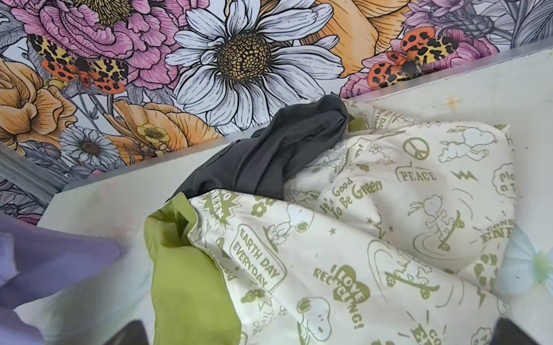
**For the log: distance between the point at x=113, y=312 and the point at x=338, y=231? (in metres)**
Roughly 0.422 metres

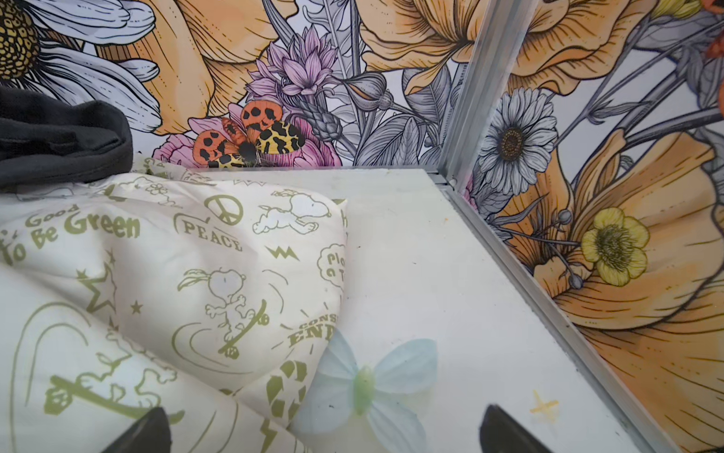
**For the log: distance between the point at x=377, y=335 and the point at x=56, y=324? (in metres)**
Roughly 0.193 metres

